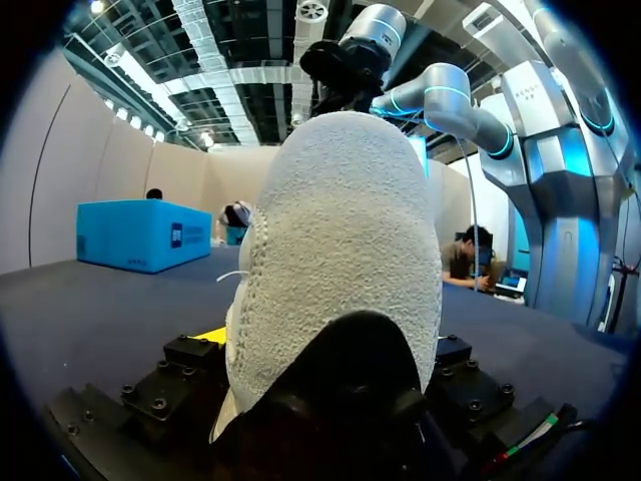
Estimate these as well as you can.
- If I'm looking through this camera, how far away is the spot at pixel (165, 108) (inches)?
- 145.5 inches
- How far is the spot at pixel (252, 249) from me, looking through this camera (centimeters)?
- 6.6 centimeters
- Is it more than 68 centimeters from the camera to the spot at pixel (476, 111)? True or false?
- false
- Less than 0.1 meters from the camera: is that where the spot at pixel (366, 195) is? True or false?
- true
